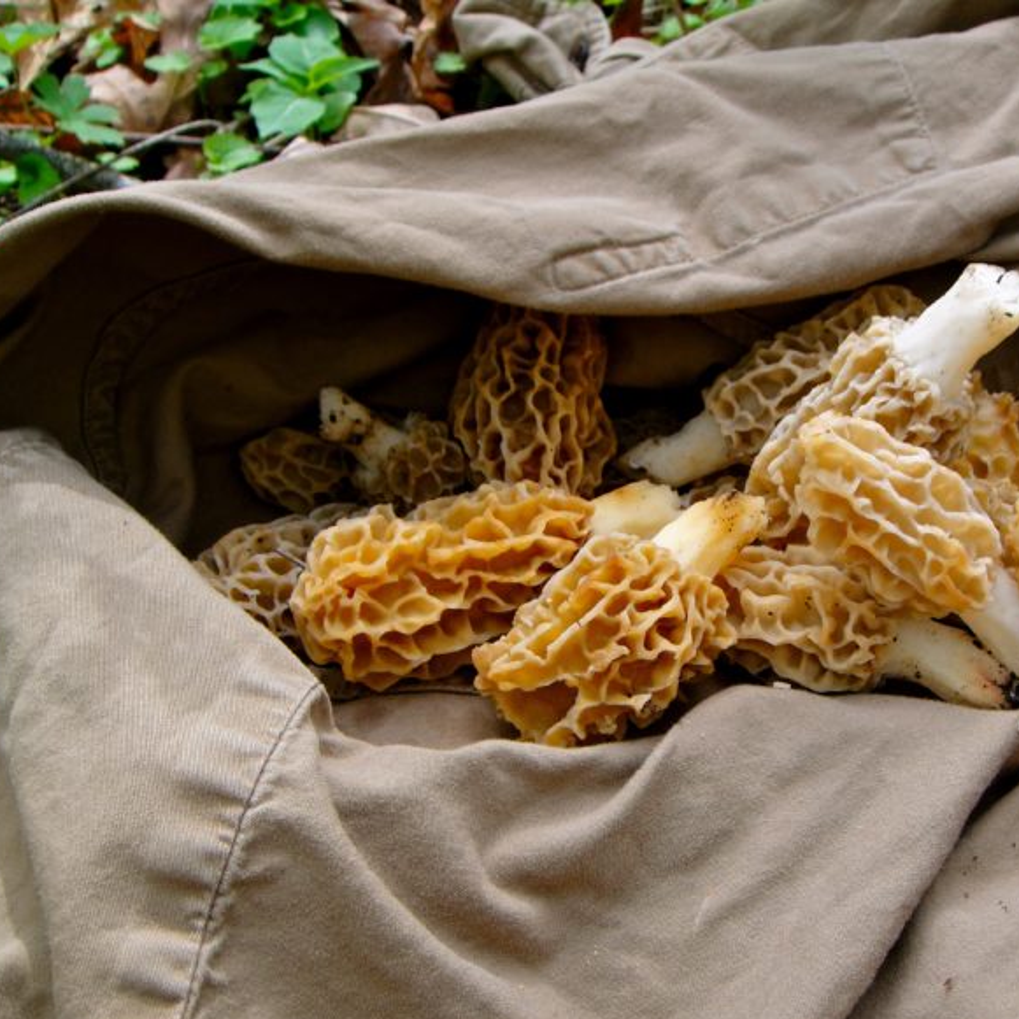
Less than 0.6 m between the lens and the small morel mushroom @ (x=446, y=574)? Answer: Yes.
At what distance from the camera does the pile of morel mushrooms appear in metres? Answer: Around 0.416 m.
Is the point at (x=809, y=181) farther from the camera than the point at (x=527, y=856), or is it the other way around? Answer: The point at (x=809, y=181).
